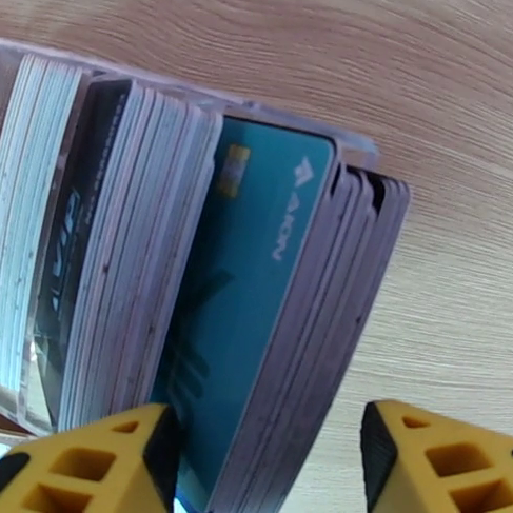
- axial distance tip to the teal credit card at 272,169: 17mm
